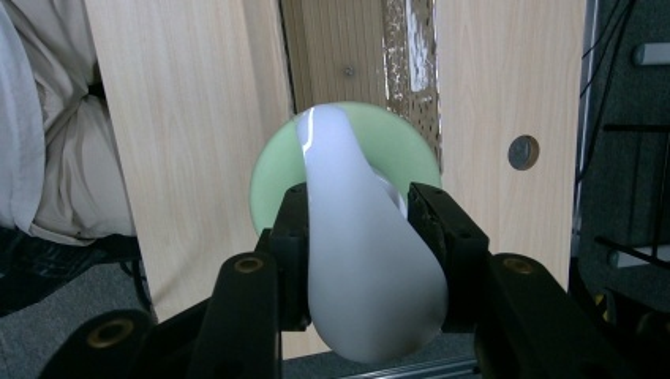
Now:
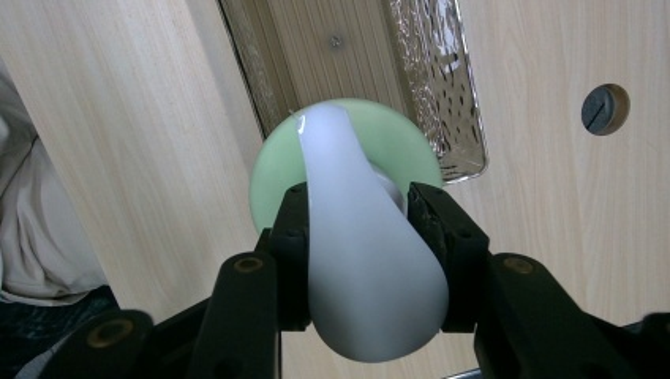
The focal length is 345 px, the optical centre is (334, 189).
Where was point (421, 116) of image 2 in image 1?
hidden
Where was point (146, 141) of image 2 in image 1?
[192, 118]
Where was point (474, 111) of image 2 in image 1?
[438, 136]
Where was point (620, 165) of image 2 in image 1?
[529, 193]
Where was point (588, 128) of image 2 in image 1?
[511, 164]
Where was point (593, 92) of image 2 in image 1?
[517, 139]
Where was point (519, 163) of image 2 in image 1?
[462, 180]
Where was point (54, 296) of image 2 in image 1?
[75, 235]
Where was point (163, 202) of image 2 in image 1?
[195, 168]
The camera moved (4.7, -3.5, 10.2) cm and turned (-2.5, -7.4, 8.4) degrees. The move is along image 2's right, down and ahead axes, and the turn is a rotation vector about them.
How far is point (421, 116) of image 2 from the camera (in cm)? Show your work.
In image 1: hidden, so can't triangulate
Estimated depth ≈ 31.9 cm
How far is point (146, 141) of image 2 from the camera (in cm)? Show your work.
In image 1: (192, 118)
Lens distortion: small
With the camera's turn undone = (192, 118) rotated by (2.5, 7.4, -8.4) degrees = (231, 123)
Shift in x = 231 - 146 = 85 px
Pixels from centre = 231 - 334 = -103 px
Depth = (focal length × move right - pixels from centre × move ahead) / shift = (345 × 4.7 - (-103) × 10.2) / 85 = (1621.5 - (-1050.6)) / 85 = 2672.1 / 85 = 31.4 cm
